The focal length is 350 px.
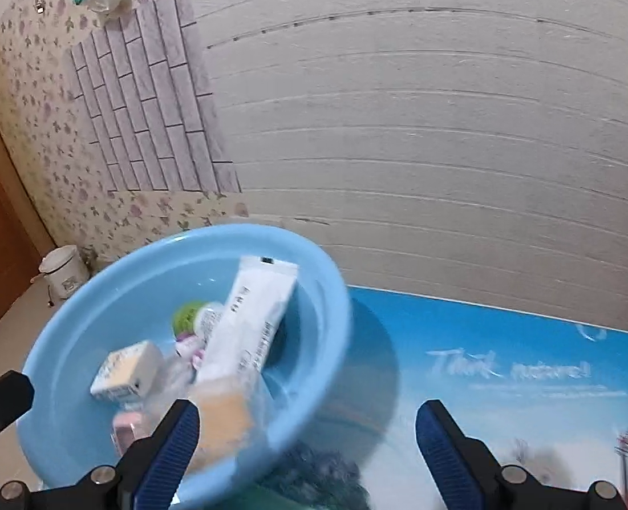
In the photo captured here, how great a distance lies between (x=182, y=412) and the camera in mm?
92

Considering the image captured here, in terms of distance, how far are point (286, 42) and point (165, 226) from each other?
2.567 feet

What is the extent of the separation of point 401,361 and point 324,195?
59.2 cm

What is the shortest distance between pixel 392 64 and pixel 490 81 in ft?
0.594

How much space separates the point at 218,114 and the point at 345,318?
2.506 feet

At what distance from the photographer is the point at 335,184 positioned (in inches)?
31.02

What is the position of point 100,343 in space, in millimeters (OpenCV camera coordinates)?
(-195, 74, 267)

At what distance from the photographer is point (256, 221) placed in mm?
960

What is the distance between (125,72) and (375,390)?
1.038 m

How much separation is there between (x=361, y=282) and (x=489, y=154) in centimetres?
47.7

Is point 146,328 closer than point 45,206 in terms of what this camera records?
Yes

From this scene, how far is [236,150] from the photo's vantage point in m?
0.841

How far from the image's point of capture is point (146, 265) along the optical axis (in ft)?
1.002

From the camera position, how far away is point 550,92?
0.465 meters

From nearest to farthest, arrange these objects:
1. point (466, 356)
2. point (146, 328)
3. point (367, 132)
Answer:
point (466, 356)
point (146, 328)
point (367, 132)

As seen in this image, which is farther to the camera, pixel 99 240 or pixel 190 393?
pixel 99 240

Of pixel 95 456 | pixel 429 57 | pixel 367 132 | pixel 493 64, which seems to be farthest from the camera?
pixel 367 132

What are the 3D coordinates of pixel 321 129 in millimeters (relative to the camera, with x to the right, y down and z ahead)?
(18, -271, 719)

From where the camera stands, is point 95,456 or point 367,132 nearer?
point 95,456

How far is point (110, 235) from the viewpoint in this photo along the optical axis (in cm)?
137.4

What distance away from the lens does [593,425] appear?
0.600 ft

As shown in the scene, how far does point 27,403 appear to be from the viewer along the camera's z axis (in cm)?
9.7

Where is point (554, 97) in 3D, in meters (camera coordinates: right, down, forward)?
(0.419, -0.300, 0.466)
